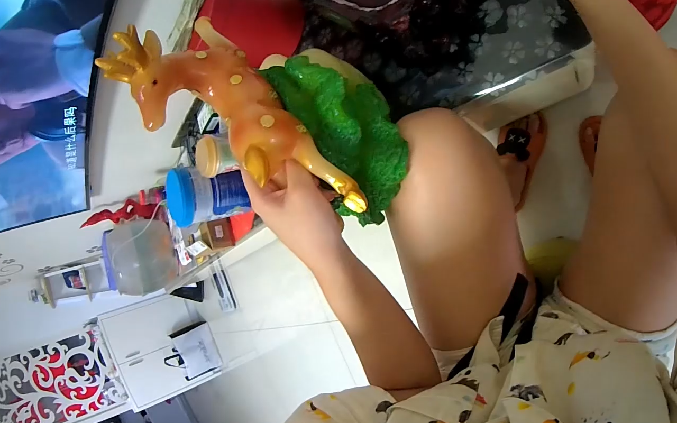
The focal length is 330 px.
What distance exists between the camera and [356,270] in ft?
0.997

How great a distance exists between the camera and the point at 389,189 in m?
0.326

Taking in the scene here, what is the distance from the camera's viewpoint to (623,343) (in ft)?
0.598

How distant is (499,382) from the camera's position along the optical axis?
0.269 m

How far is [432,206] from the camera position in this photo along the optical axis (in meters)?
0.318

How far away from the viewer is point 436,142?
31.2cm

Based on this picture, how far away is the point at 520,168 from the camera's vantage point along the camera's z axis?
2.052 ft

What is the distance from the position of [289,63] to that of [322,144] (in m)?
0.083

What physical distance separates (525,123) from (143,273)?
1.433m

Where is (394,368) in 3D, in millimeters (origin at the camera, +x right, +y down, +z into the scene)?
(61, 182, 341)

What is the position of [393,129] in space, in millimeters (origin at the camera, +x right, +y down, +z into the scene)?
(51, -79, 301)

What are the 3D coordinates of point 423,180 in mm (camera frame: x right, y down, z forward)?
(85, -31, 318)

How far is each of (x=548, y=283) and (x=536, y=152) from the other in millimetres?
323

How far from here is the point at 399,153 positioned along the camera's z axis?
30.7 centimetres

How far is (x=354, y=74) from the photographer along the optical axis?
42.4 cm

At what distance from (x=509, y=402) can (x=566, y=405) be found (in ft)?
0.173
